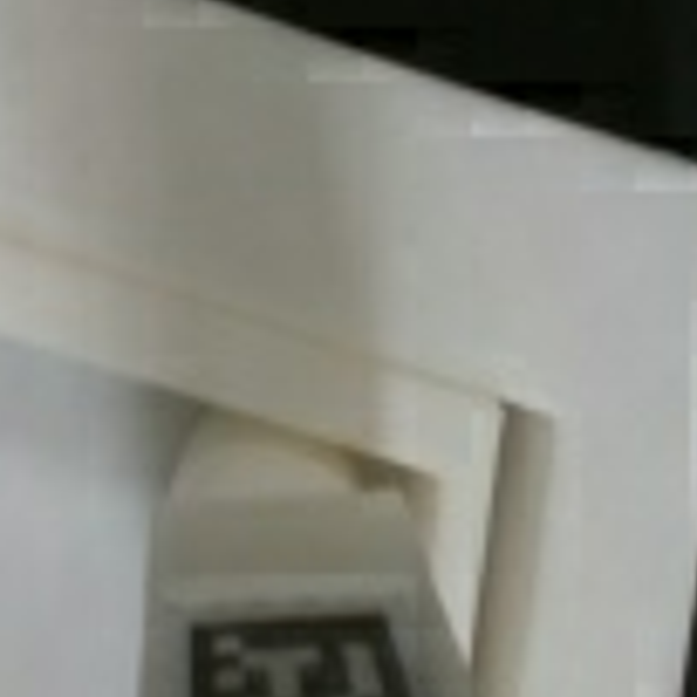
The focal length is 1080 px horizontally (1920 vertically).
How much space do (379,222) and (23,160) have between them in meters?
0.044

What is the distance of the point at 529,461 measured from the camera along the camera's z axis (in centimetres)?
13.9

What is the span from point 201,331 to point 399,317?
25 mm

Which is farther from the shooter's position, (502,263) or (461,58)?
(461,58)

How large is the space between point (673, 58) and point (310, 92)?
2.36 inches

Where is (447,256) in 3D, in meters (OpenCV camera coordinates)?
(0.012, -0.006, 0.135)

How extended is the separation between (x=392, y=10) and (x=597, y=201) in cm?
3.6

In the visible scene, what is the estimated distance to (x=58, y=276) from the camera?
0.429ft

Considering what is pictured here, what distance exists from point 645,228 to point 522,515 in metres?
0.025

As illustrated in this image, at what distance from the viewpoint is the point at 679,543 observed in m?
0.142

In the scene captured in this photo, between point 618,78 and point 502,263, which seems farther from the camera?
point 618,78

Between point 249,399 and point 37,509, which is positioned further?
point 37,509

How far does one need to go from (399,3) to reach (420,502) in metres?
0.043

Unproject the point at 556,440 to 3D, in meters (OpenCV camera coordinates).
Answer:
(0.026, 0.007, 0.139)

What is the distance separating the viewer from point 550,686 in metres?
0.142

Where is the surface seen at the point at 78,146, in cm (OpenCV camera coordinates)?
(-3.3, -1.4, 12.9)

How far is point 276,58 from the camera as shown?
130 mm

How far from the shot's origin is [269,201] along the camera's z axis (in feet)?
0.432

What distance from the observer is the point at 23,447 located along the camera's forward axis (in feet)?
0.511

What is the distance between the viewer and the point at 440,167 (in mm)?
133

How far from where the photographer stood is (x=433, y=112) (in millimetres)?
132
